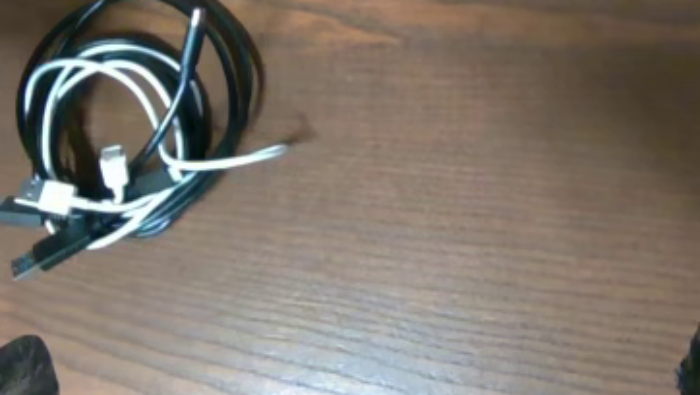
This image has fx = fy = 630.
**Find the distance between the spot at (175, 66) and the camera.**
0.306m

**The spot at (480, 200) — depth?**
0.273m

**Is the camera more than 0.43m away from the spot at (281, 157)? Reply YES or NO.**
NO

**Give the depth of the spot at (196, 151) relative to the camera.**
0.295m

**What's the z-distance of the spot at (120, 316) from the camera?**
0.312m

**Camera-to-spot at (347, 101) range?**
0.294m

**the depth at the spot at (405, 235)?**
0.280m

